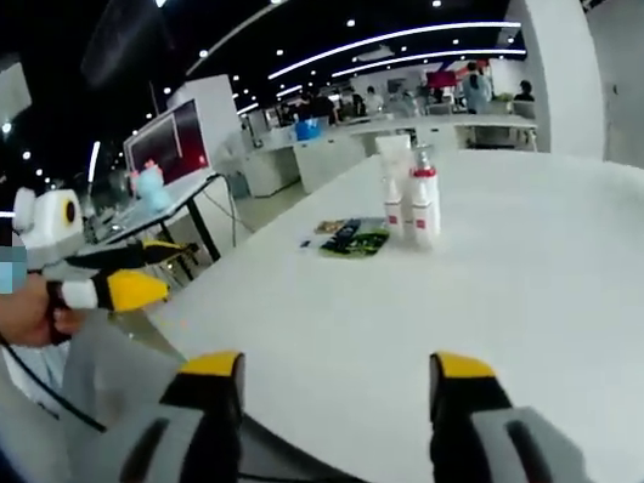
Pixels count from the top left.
- estimated depth of the screen at (174, 138): 0.61 metres
- the spot at pixel (487, 333) compared to the tube at (393, 191), nearer: the spot at pixel (487, 333)
- measured depth of the spot at pixel (531, 254): 0.30 metres
- larger camera distance the spot at pixel (472, 117) or the spot at pixel (517, 186): the spot at pixel (472, 117)
- the spot at pixel (225, 197) range from camera: 2.05 metres
- camera-nearest of the spot at pixel (311, 300) and the spot at pixel (170, 185): the spot at pixel (311, 300)
- distance the screen at (174, 138) to the tube at (393, 191): 0.63 metres
